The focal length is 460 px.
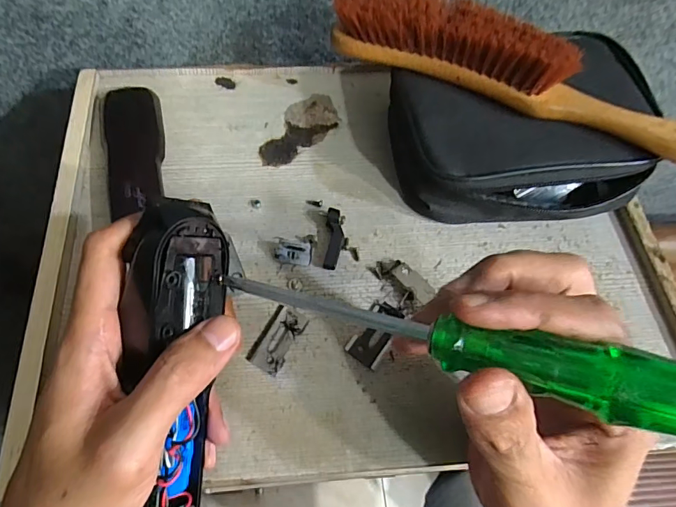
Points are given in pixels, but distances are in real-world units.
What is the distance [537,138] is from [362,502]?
991mm

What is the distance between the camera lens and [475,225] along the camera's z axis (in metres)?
0.326

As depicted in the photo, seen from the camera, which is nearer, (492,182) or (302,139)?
(492,182)

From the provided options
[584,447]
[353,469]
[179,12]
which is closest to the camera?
[584,447]

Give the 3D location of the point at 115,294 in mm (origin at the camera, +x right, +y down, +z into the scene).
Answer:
(-100, 18, 198)

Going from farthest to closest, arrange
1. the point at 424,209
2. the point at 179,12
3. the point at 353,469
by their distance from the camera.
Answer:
the point at 179,12
the point at 424,209
the point at 353,469

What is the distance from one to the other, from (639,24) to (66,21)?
1.609 ft

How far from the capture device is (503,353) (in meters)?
0.168

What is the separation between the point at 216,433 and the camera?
0.726 ft

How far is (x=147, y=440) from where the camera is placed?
17.1 cm

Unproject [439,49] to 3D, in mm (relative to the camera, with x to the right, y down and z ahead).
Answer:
(63, -129, 298)

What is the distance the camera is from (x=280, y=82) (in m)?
0.368

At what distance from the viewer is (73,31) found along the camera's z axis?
35.0cm

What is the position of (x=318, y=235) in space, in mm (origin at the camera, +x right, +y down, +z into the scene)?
(-14, -12, 310)

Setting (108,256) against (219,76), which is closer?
(108,256)

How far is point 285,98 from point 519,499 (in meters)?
0.302

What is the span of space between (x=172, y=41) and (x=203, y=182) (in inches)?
5.75

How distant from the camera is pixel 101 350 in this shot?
0.611ft

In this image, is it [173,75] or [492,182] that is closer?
[492,182]

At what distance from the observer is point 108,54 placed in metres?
0.372

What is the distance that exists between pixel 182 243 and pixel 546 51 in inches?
9.20

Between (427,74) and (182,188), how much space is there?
183 millimetres

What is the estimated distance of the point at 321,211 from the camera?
31.9 cm
